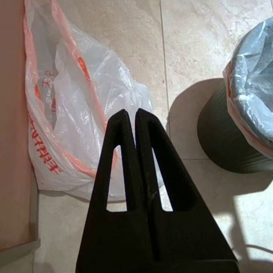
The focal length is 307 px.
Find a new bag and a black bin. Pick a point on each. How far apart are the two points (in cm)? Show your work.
New bag: pixel (76, 100), depth ≈ 58.1 cm
Black bin: pixel (226, 143), depth ≈ 58.4 cm
Difference across the image ≈ 29.7 cm
Depth difference = 58.4 - 58.1 = 0.3 cm
Distance = √(difference across the image² + depth difference²) = √(29.7² + 0.3²) = 29.7 cm
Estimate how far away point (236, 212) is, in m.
0.68
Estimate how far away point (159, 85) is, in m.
0.77
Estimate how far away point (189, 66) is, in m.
0.80
